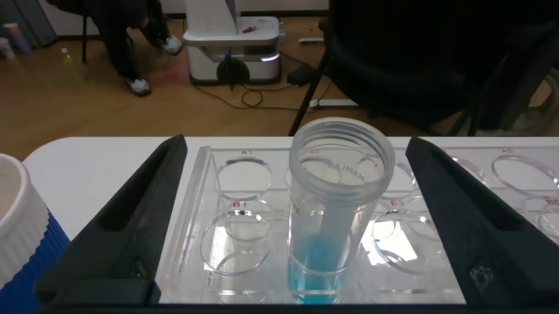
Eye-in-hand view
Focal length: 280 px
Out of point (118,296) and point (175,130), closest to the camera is point (118,296).
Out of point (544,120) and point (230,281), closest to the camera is point (230,281).
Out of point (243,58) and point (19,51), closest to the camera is point (243,58).
